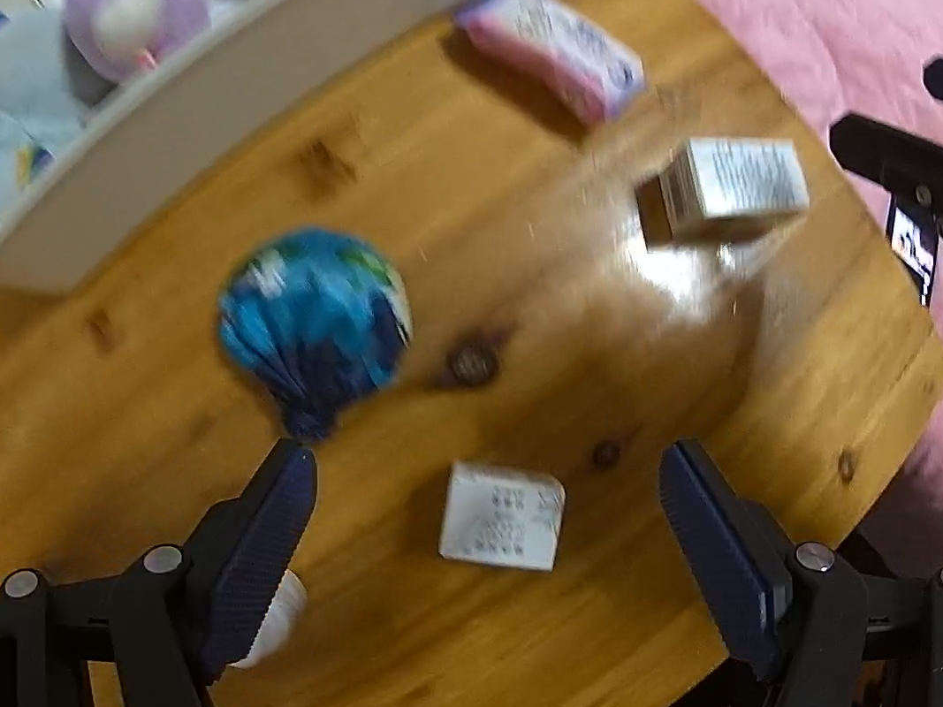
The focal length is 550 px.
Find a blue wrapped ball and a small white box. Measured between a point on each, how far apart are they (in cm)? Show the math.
Blue wrapped ball: at (313, 323), depth ≈ 19.1 cm
Small white box: at (499, 513), depth ≈ 17.9 cm
Gap across the image ≈ 9.4 cm
Depth gap = 19.1 − 17.9 = 1.2 cm
Distance = √(gap across the image² + depth gap²) = √(9.4² + 1.2²) = 9.5 cm
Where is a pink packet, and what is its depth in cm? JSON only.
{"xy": [552, 49], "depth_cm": 22.0}
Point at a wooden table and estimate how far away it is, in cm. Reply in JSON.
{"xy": [126, 421], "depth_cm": 21.1}
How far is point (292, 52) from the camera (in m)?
0.196
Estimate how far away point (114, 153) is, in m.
0.164
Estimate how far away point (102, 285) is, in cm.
22.0
